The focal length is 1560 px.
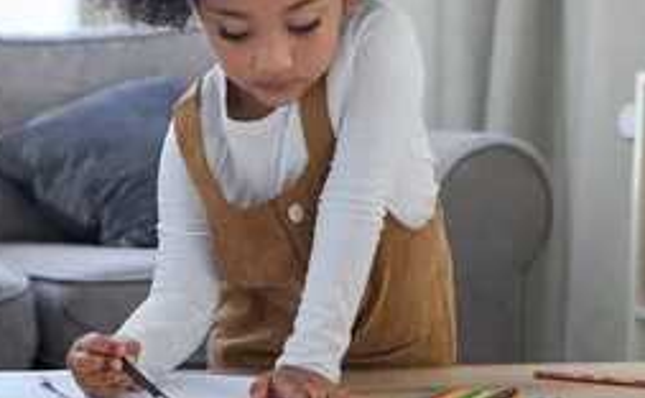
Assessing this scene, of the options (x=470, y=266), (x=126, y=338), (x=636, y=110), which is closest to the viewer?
(x=126, y=338)

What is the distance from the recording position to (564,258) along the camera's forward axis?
3.43m

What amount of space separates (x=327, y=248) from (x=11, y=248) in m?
1.17

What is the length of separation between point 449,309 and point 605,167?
157cm

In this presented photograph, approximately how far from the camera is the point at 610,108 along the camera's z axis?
3.23m

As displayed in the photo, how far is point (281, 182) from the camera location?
5.13 feet

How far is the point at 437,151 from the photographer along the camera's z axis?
250cm

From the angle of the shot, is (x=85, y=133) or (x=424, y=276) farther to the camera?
(x=85, y=133)

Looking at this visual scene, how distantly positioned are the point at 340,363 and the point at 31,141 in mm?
1210

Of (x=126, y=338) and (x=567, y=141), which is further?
(x=567, y=141)

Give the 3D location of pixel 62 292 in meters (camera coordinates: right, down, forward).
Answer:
(-0.37, 0.13, 2.19)

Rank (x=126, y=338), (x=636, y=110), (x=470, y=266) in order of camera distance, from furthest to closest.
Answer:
(x=636, y=110) → (x=470, y=266) → (x=126, y=338)

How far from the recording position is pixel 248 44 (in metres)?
1.42

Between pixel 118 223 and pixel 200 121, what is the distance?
962 millimetres

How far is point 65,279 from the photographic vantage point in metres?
2.20

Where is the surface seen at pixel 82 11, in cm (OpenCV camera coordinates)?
(-48, -37, 307)

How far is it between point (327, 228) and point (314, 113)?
135 mm

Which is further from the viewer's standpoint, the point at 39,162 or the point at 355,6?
the point at 39,162

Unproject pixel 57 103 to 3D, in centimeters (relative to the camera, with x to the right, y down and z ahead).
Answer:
(-47, -17, 275)

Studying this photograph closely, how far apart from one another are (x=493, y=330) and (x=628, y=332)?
0.48m

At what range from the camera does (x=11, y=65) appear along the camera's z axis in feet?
9.03

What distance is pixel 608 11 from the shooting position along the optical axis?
10.5 ft

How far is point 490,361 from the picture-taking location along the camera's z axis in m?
2.47
